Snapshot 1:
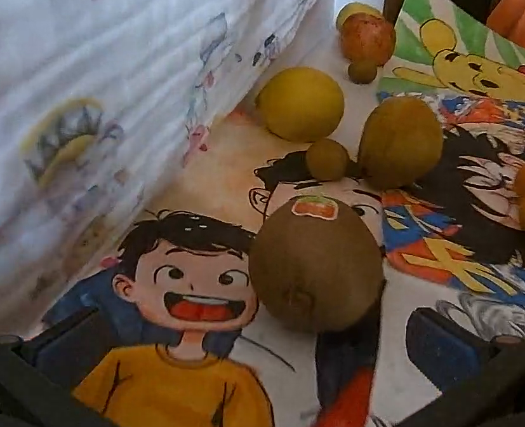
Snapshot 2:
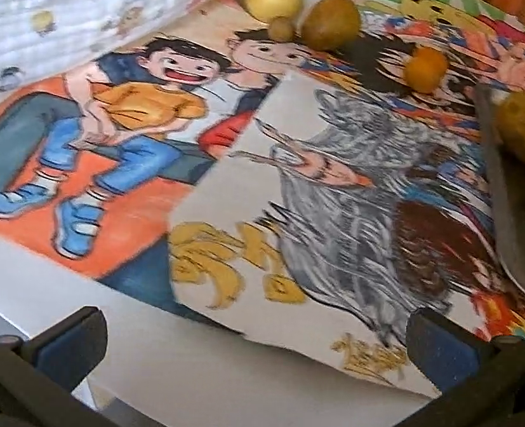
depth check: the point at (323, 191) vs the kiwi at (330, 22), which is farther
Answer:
the kiwi at (330, 22)
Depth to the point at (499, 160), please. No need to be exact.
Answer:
The point at (499, 160) sits about 31 cm away.
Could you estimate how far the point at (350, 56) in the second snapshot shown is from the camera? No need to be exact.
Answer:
About 45 cm from the camera.
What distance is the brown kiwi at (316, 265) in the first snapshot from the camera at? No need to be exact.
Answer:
17 cm from the camera.
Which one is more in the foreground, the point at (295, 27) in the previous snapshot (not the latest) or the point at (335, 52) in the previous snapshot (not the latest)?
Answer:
The point at (295, 27) in the previous snapshot (not the latest) is nearer.
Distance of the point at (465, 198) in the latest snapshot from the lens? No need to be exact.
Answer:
It's about 27 cm away.
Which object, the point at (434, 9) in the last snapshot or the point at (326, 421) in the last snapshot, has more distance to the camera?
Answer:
Farther: the point at (434, 9) in the last snapshot
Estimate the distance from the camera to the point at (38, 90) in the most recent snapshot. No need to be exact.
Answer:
The camera is 29 cm from the point at (38, 90) in the most recent snapshot.
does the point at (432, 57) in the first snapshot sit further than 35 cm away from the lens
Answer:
Yes
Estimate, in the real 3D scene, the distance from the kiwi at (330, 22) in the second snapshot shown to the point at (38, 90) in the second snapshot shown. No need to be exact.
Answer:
They're about 27 cm apart.
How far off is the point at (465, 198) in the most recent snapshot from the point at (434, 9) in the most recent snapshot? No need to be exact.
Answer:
That's roughly 51 cm.
